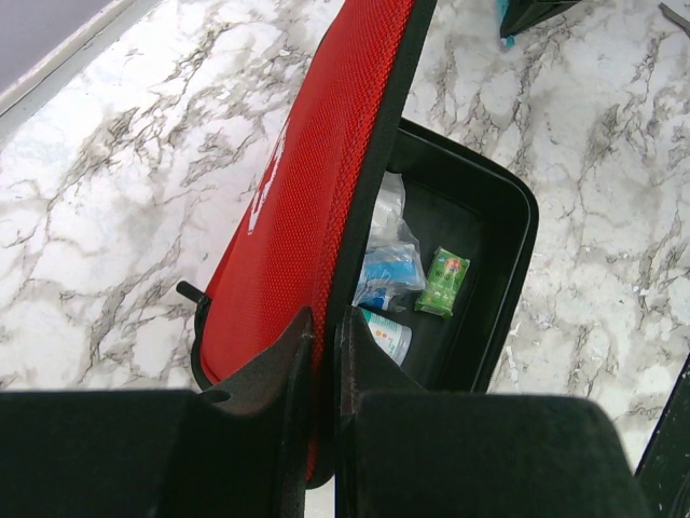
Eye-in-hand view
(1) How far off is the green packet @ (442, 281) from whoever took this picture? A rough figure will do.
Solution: The green packet @ (442, 281) appears at a camera distance of 40 cm.
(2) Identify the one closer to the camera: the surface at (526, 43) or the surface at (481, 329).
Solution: For the surface at (526, 43) versus the surface at (481, 329), closer to the camera is the surface at (481, 329).
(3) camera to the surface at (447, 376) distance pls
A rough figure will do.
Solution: The range from the camera to the surface at (447, 376) is 39 cm.
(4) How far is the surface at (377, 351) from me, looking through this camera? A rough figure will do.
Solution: The depth at the surface at (377, 351) is 10 cm.
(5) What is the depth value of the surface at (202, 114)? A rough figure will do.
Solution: From where the picture was taken, the surface at (202, 114) is about 45 cm away.
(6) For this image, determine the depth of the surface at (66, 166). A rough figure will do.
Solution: The depth at the surface at (66, 166) is 42 cm.
